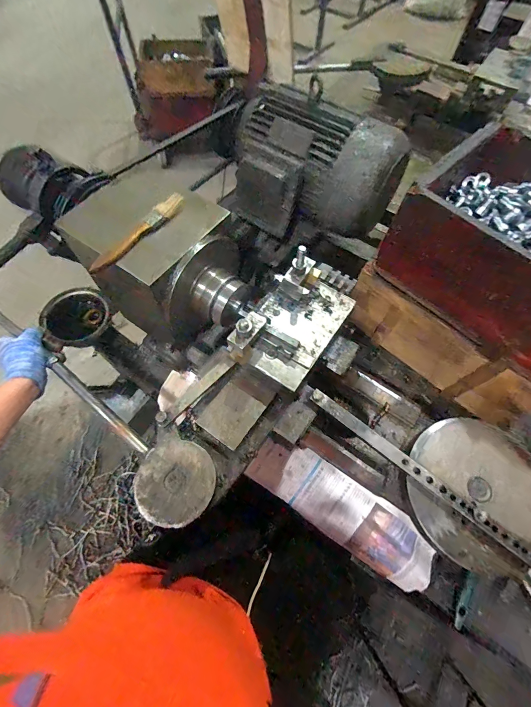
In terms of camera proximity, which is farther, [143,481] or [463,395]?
[463,395]

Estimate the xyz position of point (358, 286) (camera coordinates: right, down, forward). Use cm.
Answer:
(17.1, -12.3, 59.2)

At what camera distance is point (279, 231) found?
2.003ft

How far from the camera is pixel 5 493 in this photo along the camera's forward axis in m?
1.20

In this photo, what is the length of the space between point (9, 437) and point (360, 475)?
1387 millimetres

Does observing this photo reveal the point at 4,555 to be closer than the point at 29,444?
Yes

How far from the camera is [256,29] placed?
71.1 centimetres

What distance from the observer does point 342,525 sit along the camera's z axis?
52.6cm

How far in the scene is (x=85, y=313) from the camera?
0.67 metres

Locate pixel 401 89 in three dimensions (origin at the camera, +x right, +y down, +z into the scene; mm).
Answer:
(425, -827, 1010)

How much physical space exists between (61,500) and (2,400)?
1.02 meters

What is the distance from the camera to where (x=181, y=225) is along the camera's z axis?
0.71 metres

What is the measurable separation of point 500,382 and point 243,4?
908 mm

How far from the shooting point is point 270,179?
1.832 feet

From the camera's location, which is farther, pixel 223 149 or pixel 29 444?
pixel 29 444

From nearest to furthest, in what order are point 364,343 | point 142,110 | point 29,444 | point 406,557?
point 406,557 < point 364,343 < point 29,444 < point 142,110

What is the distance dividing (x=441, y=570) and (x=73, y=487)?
127.1 centimetres

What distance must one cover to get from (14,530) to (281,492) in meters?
1.18

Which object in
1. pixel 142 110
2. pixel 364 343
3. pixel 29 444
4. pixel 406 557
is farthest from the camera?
pixel 142 110

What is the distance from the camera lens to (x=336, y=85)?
124.1 centimetres

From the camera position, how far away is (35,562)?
113.2 cm

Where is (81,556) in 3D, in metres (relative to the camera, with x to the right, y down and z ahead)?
(-0.634, 0.699, 1.106)

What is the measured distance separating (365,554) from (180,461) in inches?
13.59
